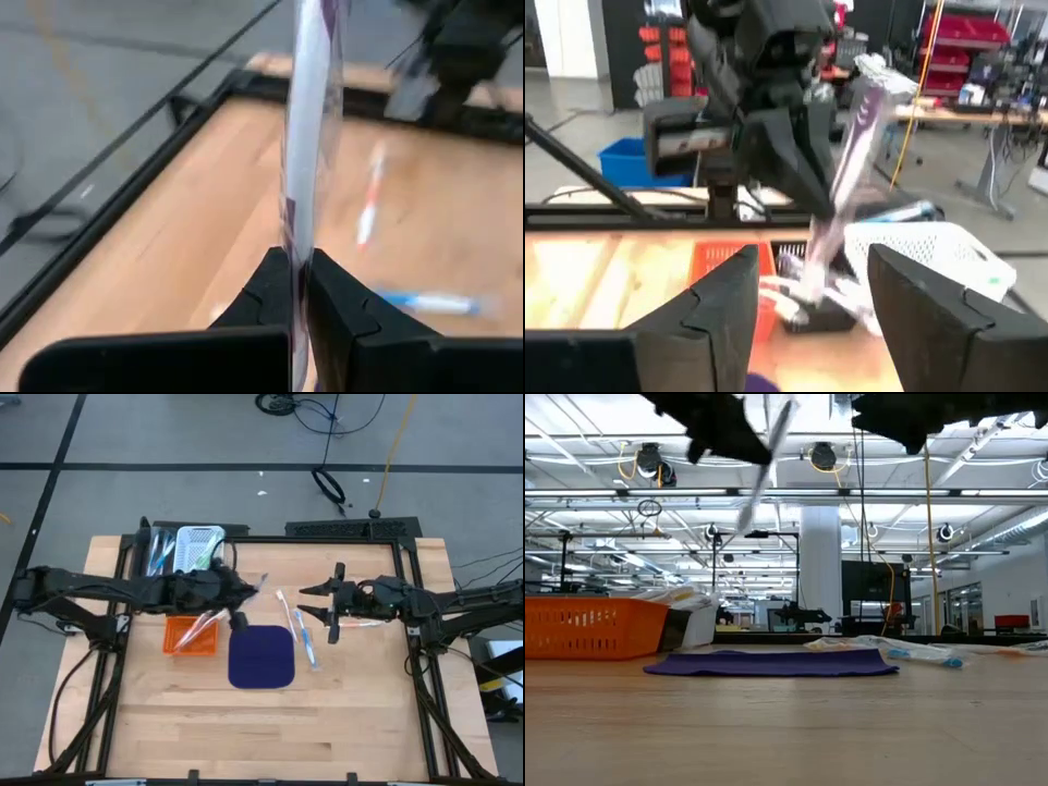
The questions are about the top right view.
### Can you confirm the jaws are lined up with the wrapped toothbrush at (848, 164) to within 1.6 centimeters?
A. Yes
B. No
B

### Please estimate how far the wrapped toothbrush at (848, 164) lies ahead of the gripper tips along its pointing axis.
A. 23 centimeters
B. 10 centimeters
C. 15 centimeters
B

